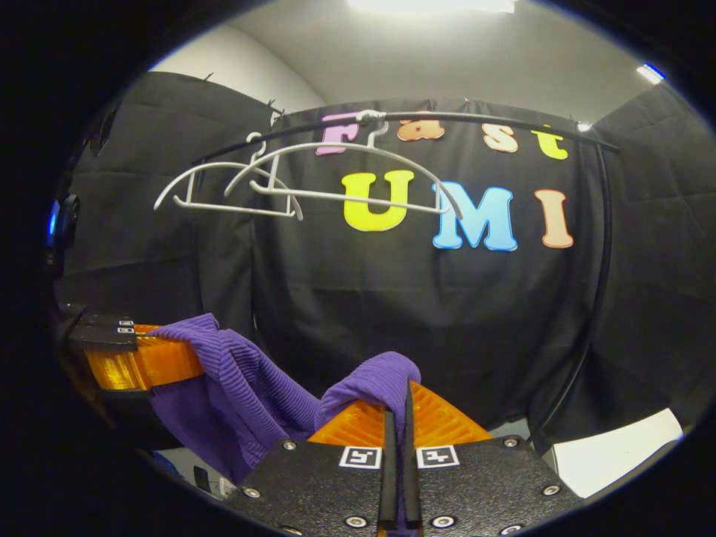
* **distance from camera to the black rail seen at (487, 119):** 27.0cm
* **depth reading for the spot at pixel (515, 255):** 76.2cm
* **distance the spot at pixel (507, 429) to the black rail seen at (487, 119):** 133.5cm
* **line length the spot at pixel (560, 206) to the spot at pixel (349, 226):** 91.7cm
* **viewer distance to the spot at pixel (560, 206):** 71.3cm
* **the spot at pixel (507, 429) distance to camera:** 71.6cm
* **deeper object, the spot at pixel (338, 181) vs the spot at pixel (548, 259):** the spot at pixel (338, 181)
